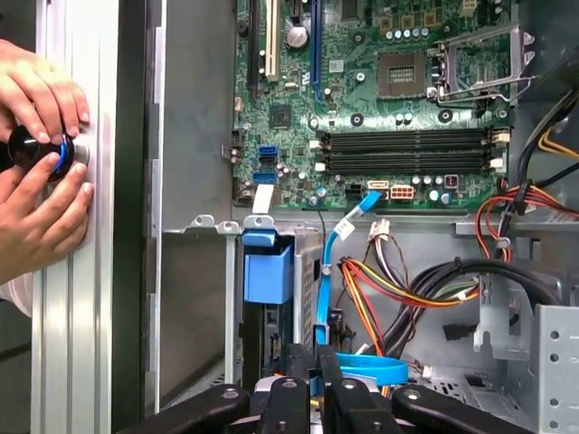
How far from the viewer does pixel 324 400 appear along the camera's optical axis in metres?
0.117

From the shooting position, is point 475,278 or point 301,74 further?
point 301,74

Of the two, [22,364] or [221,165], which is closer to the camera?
[221,165]

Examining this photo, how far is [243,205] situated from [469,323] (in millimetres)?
233

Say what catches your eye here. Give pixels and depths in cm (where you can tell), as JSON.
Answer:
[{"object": "black knob", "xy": [32, 149], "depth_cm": 39.1}, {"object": "blue ribbon cable", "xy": [324, 300]}]

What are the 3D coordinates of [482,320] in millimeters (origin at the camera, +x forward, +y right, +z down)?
(258, 141, 72)

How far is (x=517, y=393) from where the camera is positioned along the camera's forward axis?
0.274 m

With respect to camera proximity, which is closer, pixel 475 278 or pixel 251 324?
pixel 251 324

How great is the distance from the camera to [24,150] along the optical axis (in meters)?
0.391

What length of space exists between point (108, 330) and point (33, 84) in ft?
0.904

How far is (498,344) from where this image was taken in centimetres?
25.6

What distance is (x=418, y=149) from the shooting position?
1.007 ft

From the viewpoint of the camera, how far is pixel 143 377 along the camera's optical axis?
7.92 inches

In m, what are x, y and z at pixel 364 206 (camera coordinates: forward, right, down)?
(0.275, 0.057, -0.012)

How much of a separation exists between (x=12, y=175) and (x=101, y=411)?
28.5 centimetres

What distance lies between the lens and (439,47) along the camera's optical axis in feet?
0.999

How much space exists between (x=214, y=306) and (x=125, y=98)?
19.5 centimetres

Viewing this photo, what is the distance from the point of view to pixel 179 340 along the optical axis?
262 mm
